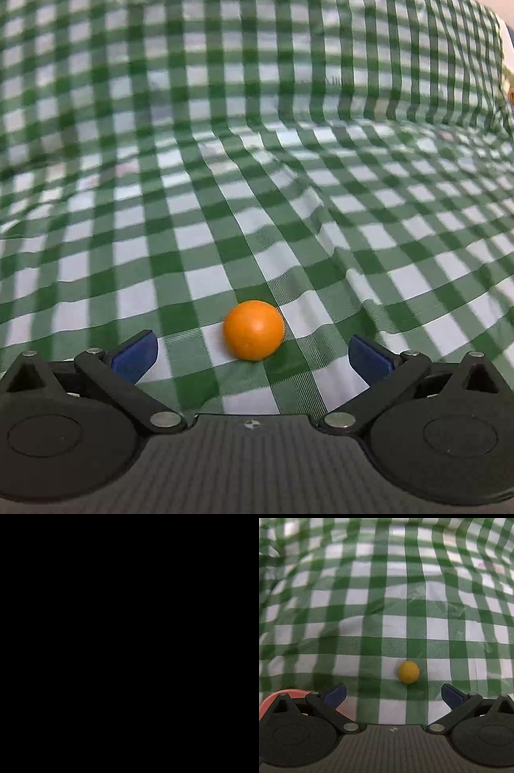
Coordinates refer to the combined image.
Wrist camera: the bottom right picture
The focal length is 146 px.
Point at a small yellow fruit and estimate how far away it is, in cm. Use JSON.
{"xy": [409, 672], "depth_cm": 17.5}
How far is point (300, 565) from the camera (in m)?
0.22
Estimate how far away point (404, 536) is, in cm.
24.2
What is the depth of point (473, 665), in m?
0.19
